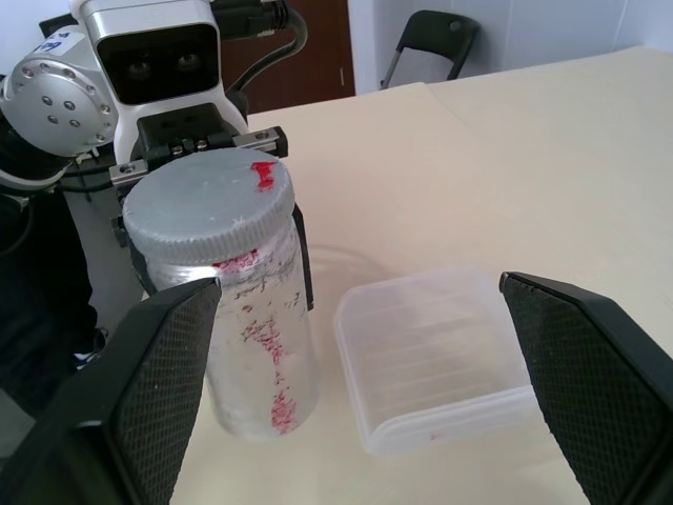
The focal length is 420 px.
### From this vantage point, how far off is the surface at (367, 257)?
approx. 363 mm

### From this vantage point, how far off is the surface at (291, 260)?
approx. 134 mm

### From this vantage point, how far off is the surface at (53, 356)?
approx. 921 mm

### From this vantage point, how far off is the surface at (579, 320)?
approx. 72 mm

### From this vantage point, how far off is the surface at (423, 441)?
approx. 232 mm

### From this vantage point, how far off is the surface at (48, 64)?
approx. 227 mm

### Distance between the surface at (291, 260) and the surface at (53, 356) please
approx. 1024 mm

